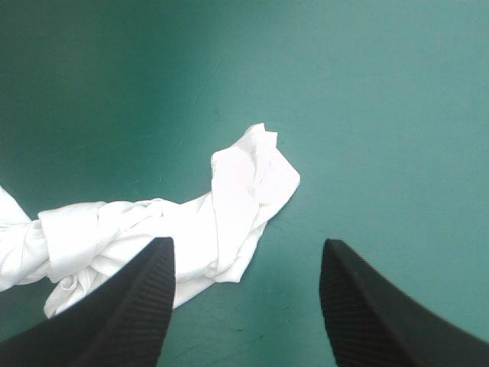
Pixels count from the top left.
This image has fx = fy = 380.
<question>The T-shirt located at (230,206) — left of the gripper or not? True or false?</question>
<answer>true</answer>
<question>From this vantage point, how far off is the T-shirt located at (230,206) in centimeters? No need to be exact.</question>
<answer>34</answer>
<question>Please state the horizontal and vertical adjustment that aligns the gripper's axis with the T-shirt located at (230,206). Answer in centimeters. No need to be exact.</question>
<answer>1 to the left, 8 down</answer>
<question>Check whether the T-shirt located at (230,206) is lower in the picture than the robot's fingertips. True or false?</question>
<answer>false</answer>
